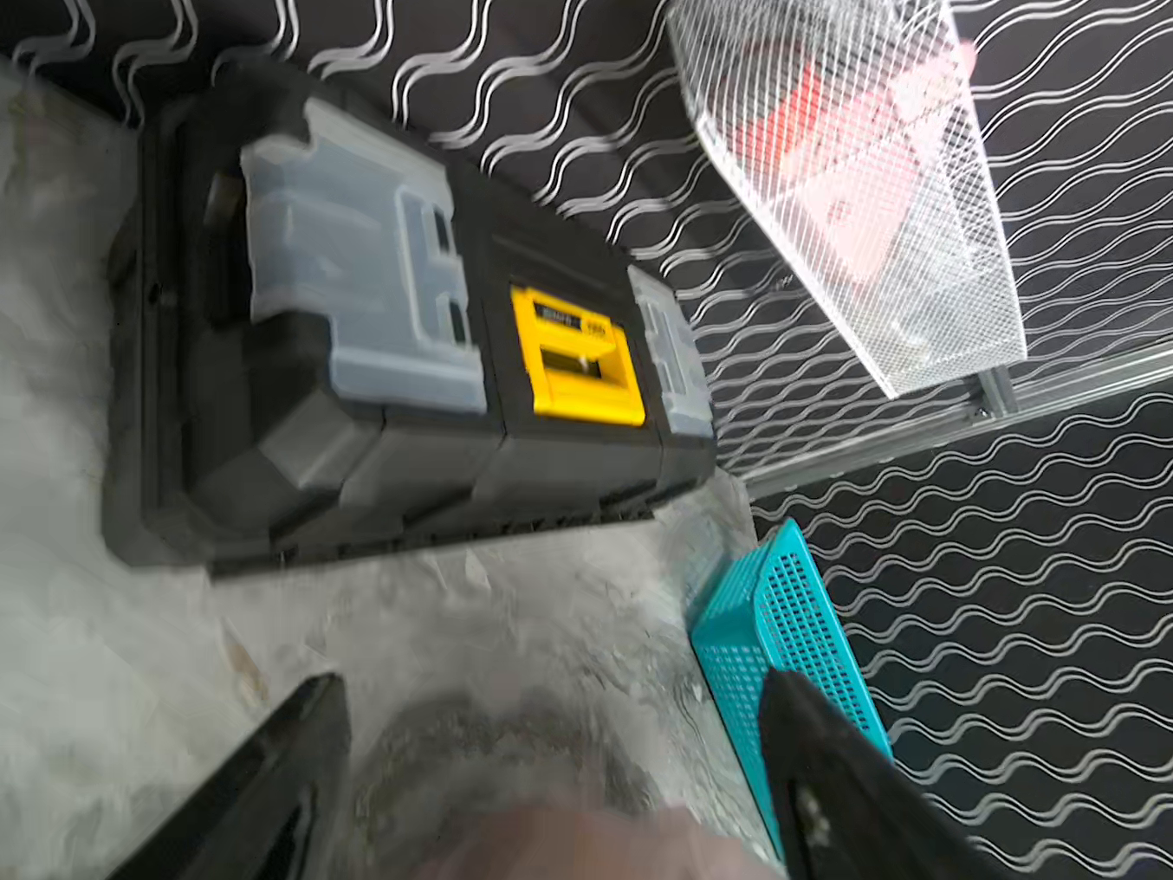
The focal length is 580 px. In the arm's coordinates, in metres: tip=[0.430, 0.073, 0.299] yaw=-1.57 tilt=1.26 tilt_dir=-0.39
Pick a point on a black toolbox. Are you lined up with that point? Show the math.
Black toolbox: pixel (405, 366)
Where the gripper would land if it went straight down: (46, 785)
Error right in the image ~ 0.024 m
Error up in the image ~ 0.133 m
Image right, in the arm's axes = (cos(yaw), sin(yaw)) = (cos(-1.57), sin(-1.57)) = (0.001, -1.000)
Image up, in the arm's axes = (-sin(yaw), cos(yaw)) = (1.000, 0.001)
Move = error right * image right + error up * image up = 0.024 * (0.001, -1.000) + 0.133 * (1.000, 0.001) = (0.133, -0.024) m
Goal = tip + move = (0.430, 0.073) + (0.133, -0.024) = (0.563, 0.049) m
Length of the move = sqrt(0.133**2 + (-0.024)**2) = 0.135 m
Lined up (within 0.02 m)? 0.135 >= 0.02, so no
